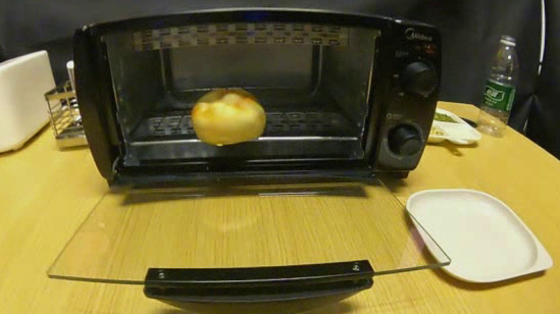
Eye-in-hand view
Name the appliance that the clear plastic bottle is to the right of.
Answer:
The bottle is to the right of the black toaster oven.
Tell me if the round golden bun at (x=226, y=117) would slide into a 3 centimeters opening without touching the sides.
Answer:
No.
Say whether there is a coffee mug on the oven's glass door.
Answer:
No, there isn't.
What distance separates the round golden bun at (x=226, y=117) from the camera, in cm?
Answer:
Roughly 27.0 centimeters.
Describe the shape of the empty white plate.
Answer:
It is roughly square with rounded corners.
